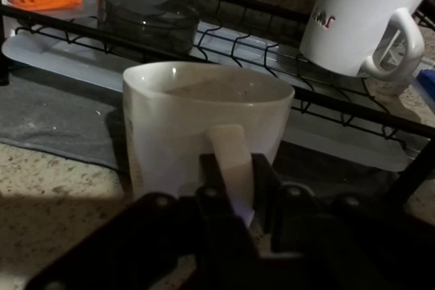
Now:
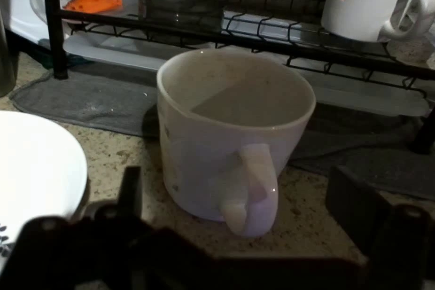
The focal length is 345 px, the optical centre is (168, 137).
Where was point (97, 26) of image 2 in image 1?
[46, 28]
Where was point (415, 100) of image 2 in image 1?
[393, 153]
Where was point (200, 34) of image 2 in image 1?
[167, 54]
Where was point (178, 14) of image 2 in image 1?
[145, 21]
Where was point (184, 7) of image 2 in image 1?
[153, 14]
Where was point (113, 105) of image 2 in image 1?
[57, 126]
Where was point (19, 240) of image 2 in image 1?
on the gripper
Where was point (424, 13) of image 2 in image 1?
[410, 55]
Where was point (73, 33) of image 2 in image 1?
[17, 31]
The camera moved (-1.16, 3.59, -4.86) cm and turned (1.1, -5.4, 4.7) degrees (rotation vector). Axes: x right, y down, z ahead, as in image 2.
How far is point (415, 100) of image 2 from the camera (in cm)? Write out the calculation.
Match in image 1: (393, 153)
Lens distortion: small
Without the rotation = (393, 153) rotated by (-1.1, 5.4, -4.7) degrees = (444, 140)
Disparity in y = 140 − 100 = 40 px
Pixels from centre = 140 − 137 = 3 px
Depth = (focal length × move down − pixels from centre × move ahead) / disparity = (345 × 3.59 − 3 × (-4.86)) / 40 = (1238.55 − (-14.58)) / 40 = 1253.13 / 40 = 31.3 cm
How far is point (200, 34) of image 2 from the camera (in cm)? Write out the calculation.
Match in image 1: (167, 54)
Lens distortion: small
Without the rotation = (167, 54) rotated by (-1.1, 5.4, -4.7) degrees = (193, 60)
Disparity in y = 60 − 34 = 26 px
Pixels from centre = 60 − 137 = -77 px
Depth = (focal length × move down − pixels from centre × move ahead) / disparity = (345 × 3.59 − (-77) × (-4.86)) / 26 = (1238.55 − 374.22) / 26 = 864.33 / 26 = 33.2 cm
